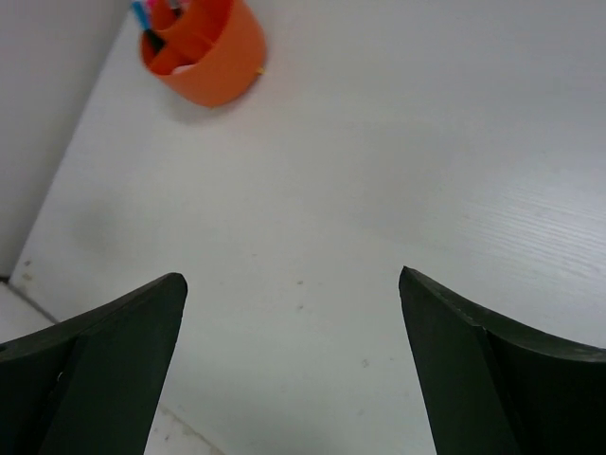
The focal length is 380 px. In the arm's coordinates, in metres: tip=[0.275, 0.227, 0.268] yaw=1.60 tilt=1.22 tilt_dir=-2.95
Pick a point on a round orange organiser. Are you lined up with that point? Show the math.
Round orange organiser: pixel (215, 40)
Spot straight below the gripper: (406, 320)
Error right in the image ≈ -0.186 m
Error up in the image ≈ 0.341 m
Image right, in the arm's axes = (cos(yaw), sin(yaw)) = (cos(1.60), sin(1.60)) = (-0.029, 1.000)
Image up, in the arm's axes = (-sin(yaw), cos(yaw)) = (-1.000, -0.029)
Move = error right × image right + error up × image up = -0.186 × (-0.029, 1.000) + 0.341 × (-1.000, -0.029) = (-0.336, -0.196) m
New position = tip + move = (0.275, 0.227) + (-0.336, -0.196) = (-0.061, 0.031) m
Distance to move = √((-0.336)² + (-0.196)²) = 0.389 m
Lined up (within 0.02 m)? 0.389 ≥ 0.02, so no
